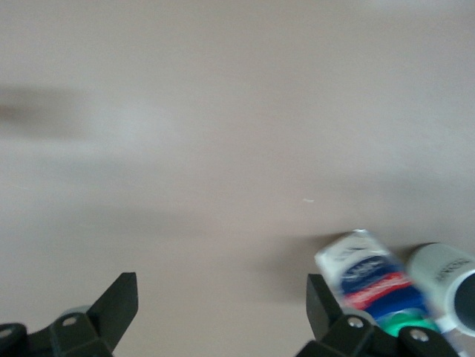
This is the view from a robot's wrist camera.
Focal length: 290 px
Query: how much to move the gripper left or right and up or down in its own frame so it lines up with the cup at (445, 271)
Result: right: 10.1 inches / down: 2.4 inches
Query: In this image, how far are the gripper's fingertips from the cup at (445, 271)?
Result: ~12.4 inches
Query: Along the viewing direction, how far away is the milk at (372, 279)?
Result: ~11.8 inches
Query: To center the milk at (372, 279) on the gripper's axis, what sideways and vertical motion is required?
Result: right: 5.9 inches / down: 2.0 inches
